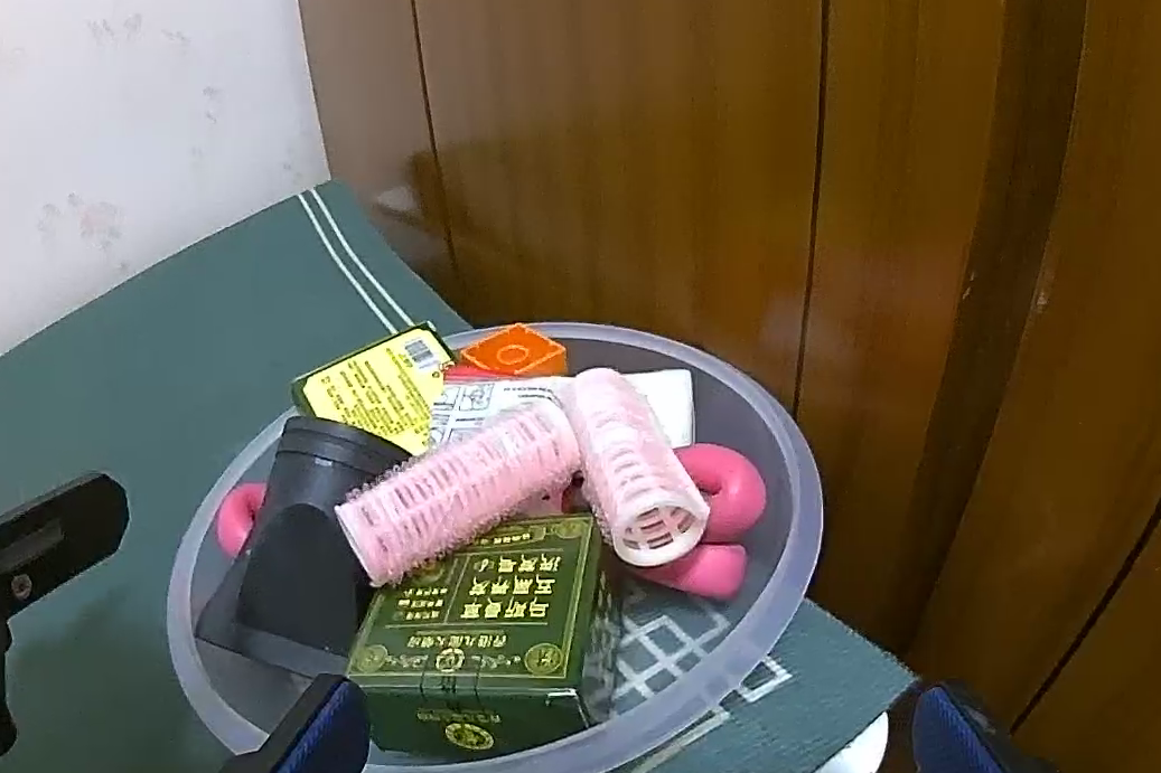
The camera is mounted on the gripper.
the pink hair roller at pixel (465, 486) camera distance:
18.4 centimetres
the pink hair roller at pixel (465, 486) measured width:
2.6 centimetres
